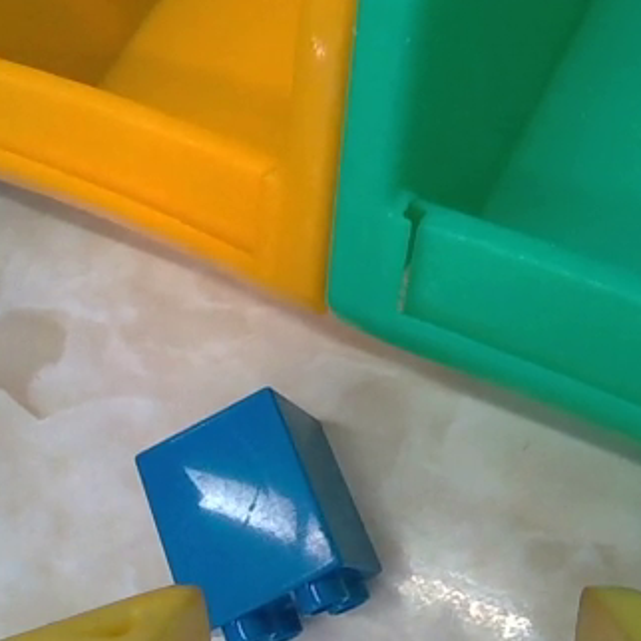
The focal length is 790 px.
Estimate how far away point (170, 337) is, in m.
0.203
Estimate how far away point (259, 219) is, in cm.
15.1
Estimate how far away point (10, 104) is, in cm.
17.5
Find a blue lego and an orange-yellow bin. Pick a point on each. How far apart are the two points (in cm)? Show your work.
Blue lego: at (257, 520), depth ≈ 14.8 cm
Orange-yellow bin: at (120, 18), depth ≈ 22.1 cm
Difference in the image plane ≈ 13.5 cm
Depth difference = 22.1 − 14.8 = 7.3 cm
Total distance = √(difference in the image plane² + depth difference²) = √(13.5² + 7.3²) = 15.3 cm
